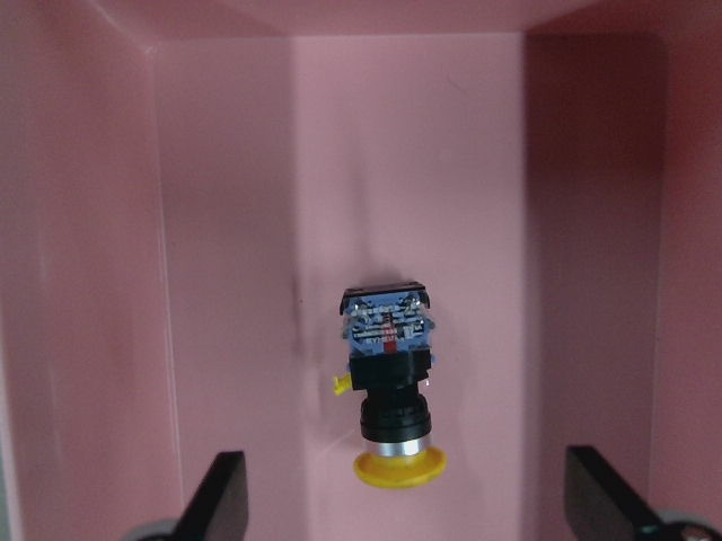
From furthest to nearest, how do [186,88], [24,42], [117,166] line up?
1. [186,88]
2. [117,166]
3. [24,42]

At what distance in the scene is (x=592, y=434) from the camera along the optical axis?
24.0cm

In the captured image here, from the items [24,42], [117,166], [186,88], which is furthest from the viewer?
[186,88]

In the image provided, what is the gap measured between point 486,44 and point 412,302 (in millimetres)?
114

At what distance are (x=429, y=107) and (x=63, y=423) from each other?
17.7cm

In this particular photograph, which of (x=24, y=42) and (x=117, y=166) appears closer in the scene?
(x=24, y=42)

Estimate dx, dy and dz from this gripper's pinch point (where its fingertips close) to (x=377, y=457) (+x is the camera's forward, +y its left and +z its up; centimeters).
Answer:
(5.0, 0.6, -1.6)

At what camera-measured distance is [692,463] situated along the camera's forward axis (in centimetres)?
22.0

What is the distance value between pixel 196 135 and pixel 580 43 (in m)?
0.17

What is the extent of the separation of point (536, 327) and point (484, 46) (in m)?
0.12

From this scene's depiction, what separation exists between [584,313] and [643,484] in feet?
0.29

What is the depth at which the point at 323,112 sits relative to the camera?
0.726ft

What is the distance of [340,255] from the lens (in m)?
0.23

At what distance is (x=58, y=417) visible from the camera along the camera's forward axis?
0.15 m

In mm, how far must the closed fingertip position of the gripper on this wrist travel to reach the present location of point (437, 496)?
96

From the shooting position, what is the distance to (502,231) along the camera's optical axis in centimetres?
22.9

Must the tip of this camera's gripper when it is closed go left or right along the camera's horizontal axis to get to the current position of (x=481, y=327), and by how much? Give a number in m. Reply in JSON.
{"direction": "right", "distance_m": 0.041}

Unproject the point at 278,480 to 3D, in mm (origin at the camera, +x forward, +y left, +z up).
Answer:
(238, 38, -95)

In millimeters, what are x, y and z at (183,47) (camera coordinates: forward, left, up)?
(216, 74, 93)

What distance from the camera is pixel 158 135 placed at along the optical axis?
0.718 ft

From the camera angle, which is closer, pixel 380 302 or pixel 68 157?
pixel 68 157

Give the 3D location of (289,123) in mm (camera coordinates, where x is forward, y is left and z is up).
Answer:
(221, 31, 63)

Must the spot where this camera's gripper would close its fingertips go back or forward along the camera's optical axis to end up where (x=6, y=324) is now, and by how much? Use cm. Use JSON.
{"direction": "back", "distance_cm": 2.8}

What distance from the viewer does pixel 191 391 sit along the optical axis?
0.761 ft

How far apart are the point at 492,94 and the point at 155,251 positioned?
0.16 meters

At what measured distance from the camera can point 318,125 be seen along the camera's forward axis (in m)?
0.22
